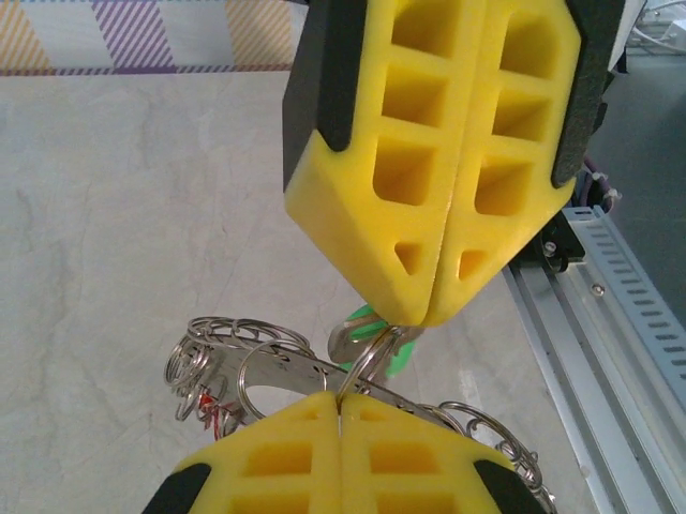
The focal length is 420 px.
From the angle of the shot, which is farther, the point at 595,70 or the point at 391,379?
the point at 391,379

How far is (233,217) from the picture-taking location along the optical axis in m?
0.40

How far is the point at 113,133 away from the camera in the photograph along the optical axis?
48.9 centimetres

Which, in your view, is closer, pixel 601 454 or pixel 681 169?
pixel 601 454

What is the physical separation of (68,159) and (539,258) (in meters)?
0.49

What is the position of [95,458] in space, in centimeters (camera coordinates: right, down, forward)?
(-15.3, 12.8, 26.5)

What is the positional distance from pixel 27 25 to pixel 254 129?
37.1 cm

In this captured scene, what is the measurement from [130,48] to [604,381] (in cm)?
69.8

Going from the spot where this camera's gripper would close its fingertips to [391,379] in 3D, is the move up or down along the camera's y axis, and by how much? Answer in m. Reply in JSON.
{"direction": "down", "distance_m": 0.052}

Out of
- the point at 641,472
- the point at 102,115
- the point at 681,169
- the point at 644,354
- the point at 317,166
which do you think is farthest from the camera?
the point at 102,115

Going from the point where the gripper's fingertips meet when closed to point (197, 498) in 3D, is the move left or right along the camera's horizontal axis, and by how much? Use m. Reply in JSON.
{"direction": "left", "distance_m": 0.019}

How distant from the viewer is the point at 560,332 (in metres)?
0.33

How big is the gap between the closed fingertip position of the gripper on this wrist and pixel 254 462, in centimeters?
2.7

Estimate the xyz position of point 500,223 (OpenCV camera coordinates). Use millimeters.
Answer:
(29, -6, 74)

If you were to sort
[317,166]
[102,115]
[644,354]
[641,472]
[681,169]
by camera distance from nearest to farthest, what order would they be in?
[317,166] < [641,472] < [644,354] < [681,169] < [102,115]

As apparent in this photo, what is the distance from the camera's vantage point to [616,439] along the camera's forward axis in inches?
11.00

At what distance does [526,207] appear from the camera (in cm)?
7.5

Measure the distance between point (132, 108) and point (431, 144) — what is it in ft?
1.83

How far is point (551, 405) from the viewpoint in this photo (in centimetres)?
29.4

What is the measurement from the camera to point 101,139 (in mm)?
481

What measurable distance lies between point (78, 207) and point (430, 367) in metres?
0.36

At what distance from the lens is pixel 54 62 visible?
609mm

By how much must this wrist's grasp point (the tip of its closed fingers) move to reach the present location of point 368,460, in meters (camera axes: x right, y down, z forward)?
(0.004, -0.004, -0.029)

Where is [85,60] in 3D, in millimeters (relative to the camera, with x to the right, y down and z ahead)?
(-368, -290, 609)

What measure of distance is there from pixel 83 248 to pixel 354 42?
0.39 meters

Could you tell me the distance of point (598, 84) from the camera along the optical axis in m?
0.07

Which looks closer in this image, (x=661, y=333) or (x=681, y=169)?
(x=661, y=333)
